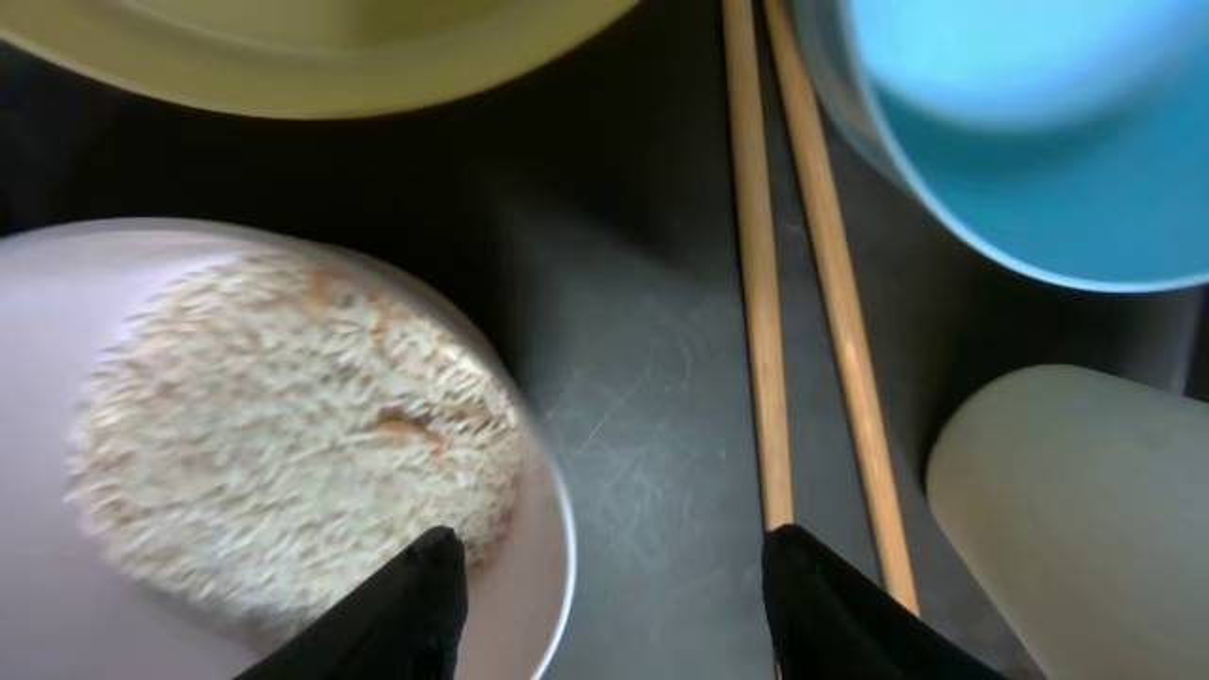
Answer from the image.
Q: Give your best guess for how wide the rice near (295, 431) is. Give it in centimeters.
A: 9.6 centimeters
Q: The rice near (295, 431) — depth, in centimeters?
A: 14.0 centimeters
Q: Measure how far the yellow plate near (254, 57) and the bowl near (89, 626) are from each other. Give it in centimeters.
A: 13.2 centimeters
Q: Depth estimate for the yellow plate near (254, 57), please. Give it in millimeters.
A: 111 millimeters
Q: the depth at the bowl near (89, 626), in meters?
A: 0.140 meters
